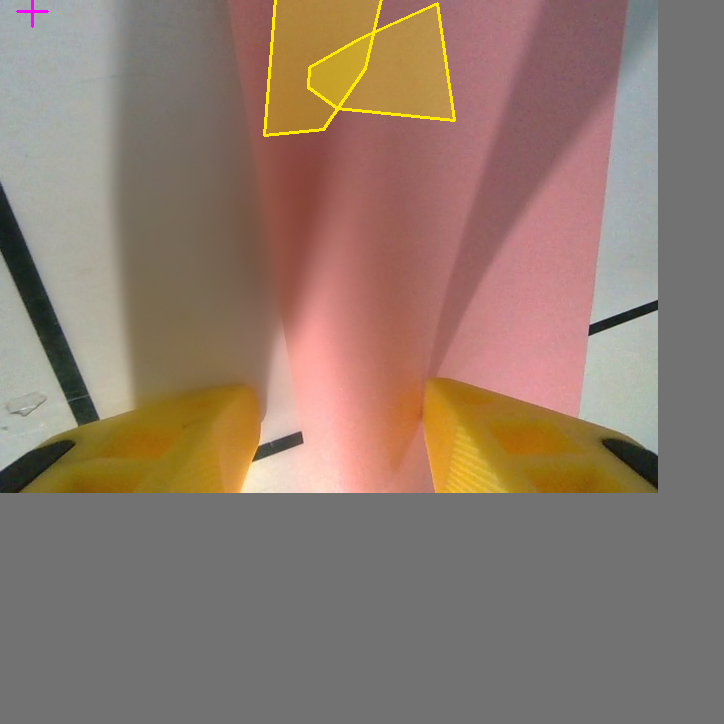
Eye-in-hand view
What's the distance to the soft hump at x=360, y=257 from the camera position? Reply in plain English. 85 mm or so.
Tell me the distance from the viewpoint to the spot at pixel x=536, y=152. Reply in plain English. Estimated at 94 mm.
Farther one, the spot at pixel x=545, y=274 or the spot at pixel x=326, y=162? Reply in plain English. The spot at pixel x=545, y=274, I'd say.
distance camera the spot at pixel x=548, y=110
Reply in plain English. Roughly 92 mm from the viewpoint.
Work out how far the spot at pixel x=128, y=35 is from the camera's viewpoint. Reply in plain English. 63 mm from the camera.
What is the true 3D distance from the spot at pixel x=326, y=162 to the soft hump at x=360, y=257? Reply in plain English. 21 mm
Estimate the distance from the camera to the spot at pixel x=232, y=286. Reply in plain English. 81 mm.
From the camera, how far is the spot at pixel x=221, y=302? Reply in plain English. Roughly 81 mm.
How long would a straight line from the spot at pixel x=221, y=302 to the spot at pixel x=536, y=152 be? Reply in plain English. My estimate is 78 mm.
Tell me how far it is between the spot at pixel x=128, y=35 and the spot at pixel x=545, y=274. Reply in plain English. 107 mm
